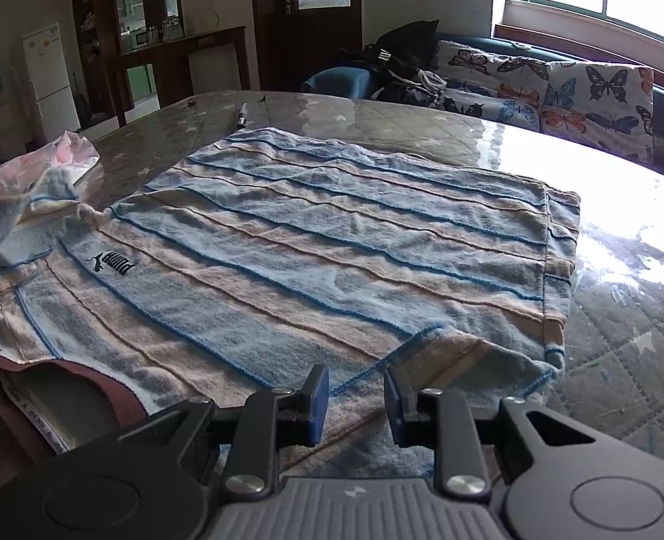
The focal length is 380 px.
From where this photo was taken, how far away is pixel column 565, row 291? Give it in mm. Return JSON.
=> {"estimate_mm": 207}
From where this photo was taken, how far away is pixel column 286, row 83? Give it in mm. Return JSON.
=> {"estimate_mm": 2507}
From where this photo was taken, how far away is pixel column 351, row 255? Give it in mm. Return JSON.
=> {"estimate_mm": 258}
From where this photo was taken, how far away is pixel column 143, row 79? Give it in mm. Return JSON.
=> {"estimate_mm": 3339}
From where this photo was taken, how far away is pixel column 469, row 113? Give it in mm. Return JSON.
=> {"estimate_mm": 1466}
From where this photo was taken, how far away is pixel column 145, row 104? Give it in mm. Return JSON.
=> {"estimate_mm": 3455}
